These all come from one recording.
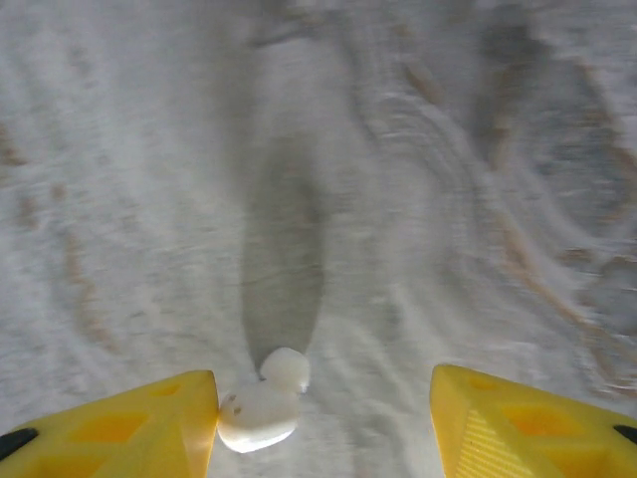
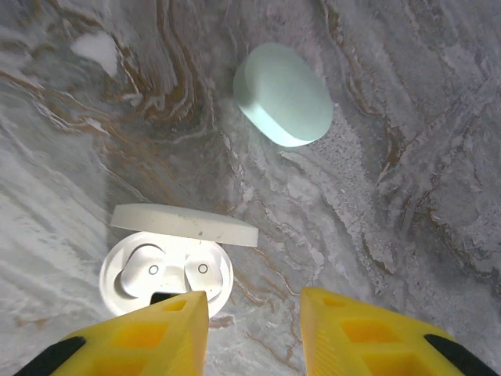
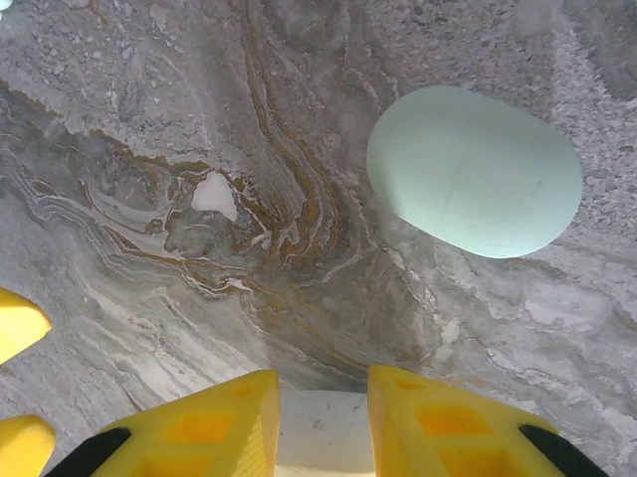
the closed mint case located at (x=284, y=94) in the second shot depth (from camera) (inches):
6.3
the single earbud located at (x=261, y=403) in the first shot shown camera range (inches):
3.8
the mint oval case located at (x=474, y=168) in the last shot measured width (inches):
1.6
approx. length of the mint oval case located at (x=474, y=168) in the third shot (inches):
2.3
